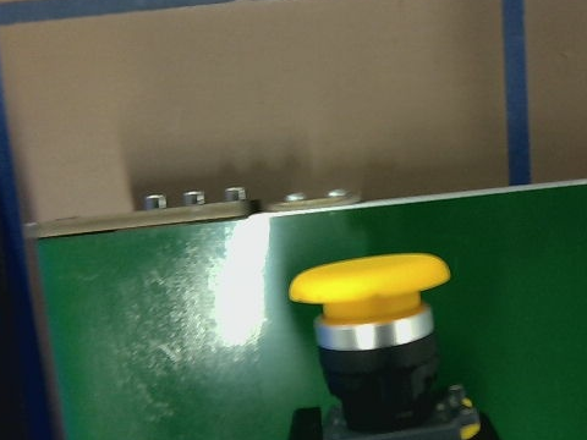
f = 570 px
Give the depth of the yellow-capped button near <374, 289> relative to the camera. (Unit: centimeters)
13.3 cm
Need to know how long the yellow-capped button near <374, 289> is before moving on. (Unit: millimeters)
40 mm
